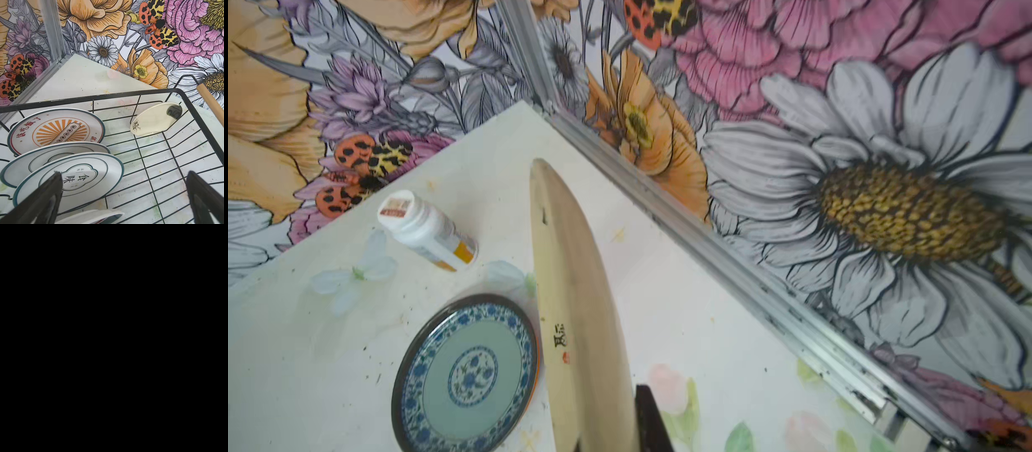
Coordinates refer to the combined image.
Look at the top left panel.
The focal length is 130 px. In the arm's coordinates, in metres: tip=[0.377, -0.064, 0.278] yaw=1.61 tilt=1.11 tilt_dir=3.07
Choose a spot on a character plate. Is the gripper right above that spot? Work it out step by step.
Character plate: pixel (74, 174)
Going straight down, the gripper lands at: (100, 198)
Error right in the image ≈ -0.055 m
Error up in the image ≈ 0.029 m
Image right, in the arm's axes = (cos(yaw), sin(yaw)) = (cos(1.61), sin(1.61)) = (-0.039, 0.999)
Image up, in the arm's axes = (-sin(yaw), cos(yaw)) = (-0.999, -0.039)
Move = error right × image right + error up × image up = -0.055 × (-0.039, 0.999) + 0.029 × (-0.999, -0.039) = (-0.027, -0.056) m
Goal = tip + move = (0.377, -0.064) + (-0.027, -0.056) = (0.350, -0.120) m
Length of the move = √((-0.027)² + (-0.056)²) = 0.062 m
Lined up (within 0.02 m)? 0.062 ≥ 0.02, so no
